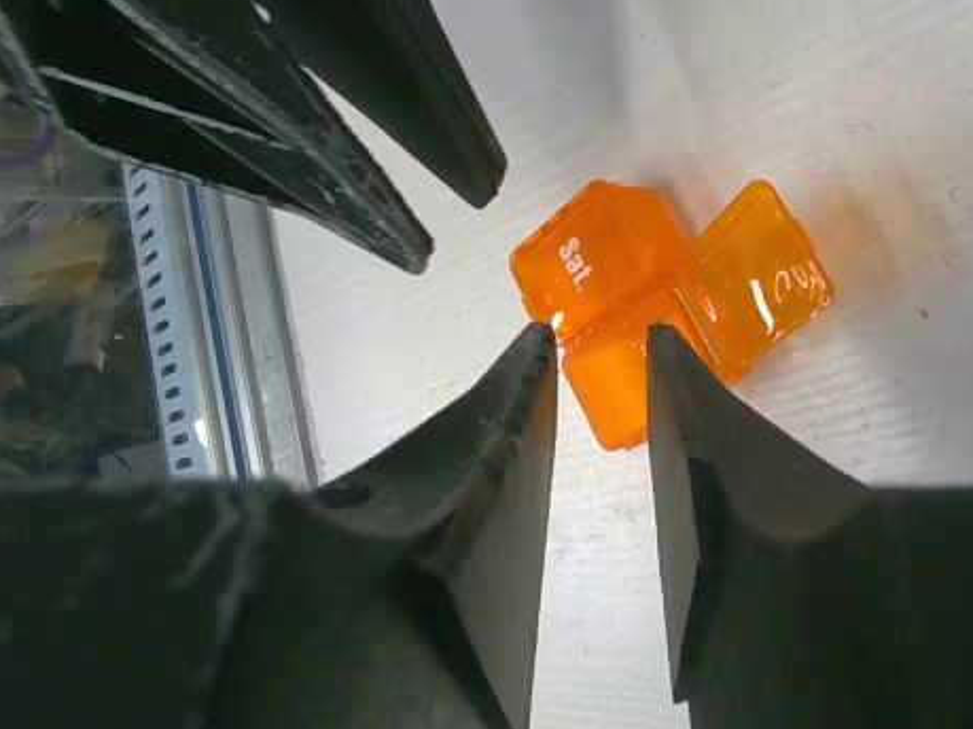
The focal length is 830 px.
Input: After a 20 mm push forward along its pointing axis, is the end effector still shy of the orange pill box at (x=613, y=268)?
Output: yep
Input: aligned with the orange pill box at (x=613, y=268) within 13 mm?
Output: nope
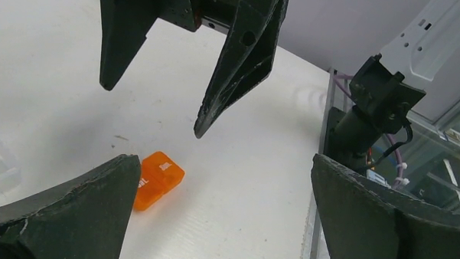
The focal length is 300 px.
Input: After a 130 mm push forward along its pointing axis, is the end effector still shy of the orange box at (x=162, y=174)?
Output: nope
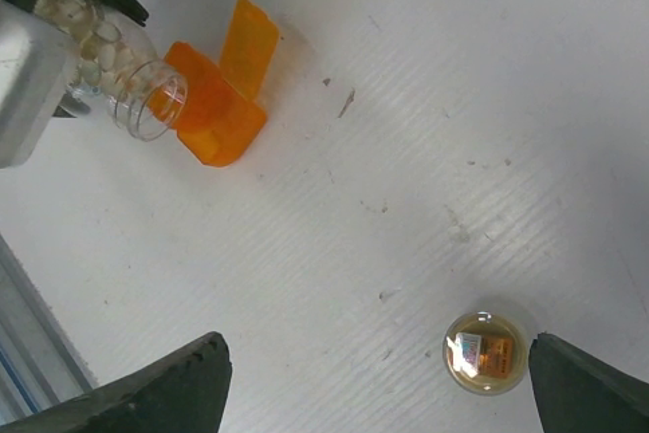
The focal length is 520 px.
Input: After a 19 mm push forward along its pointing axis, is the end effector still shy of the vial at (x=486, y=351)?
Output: yep
